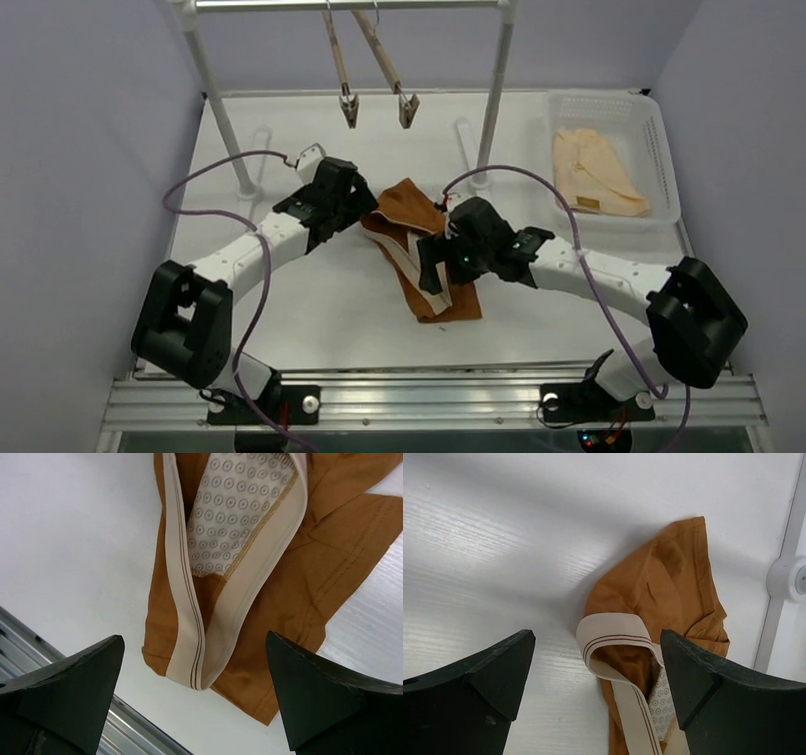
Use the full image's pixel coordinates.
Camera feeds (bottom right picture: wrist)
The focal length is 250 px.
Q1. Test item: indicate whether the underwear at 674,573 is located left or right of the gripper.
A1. Confirmed: right.

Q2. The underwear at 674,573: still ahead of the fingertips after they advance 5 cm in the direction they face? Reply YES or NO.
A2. YES.

